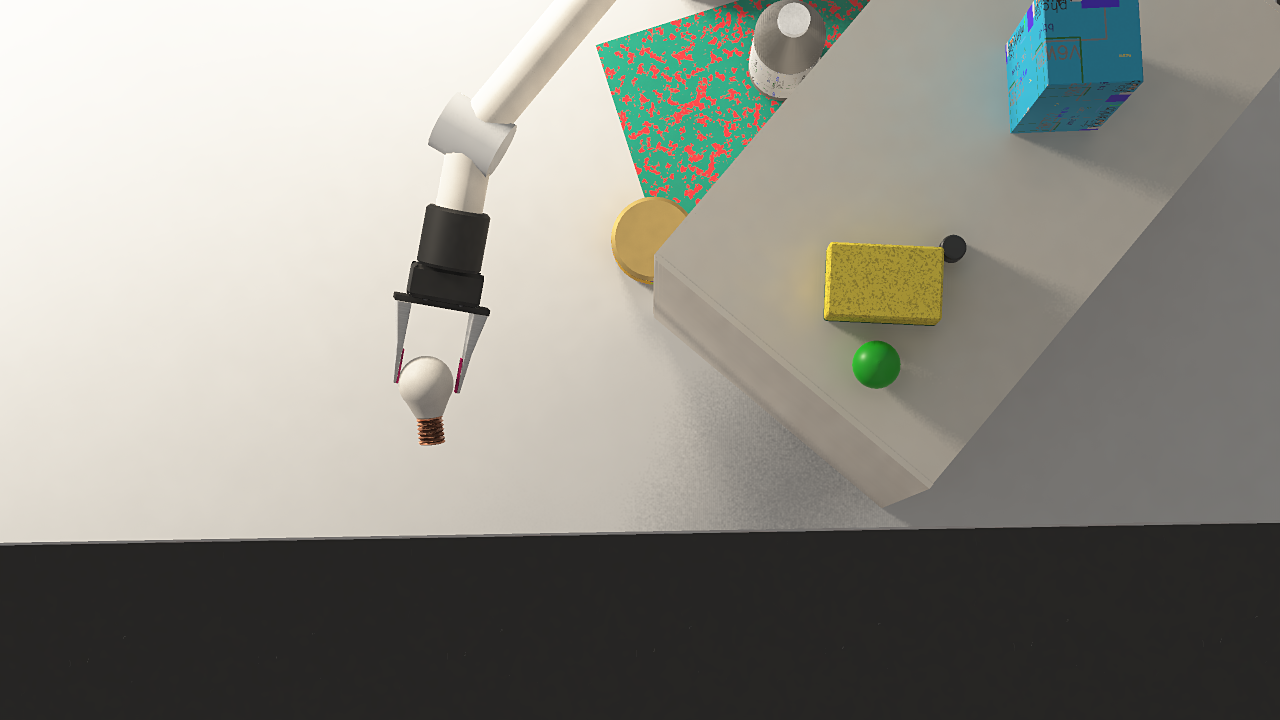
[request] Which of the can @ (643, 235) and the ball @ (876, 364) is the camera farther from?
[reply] The can, it's more distant.
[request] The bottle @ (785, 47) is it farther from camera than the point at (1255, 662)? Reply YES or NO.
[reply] NO
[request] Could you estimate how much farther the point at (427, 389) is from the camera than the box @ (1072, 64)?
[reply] 0.43 m.
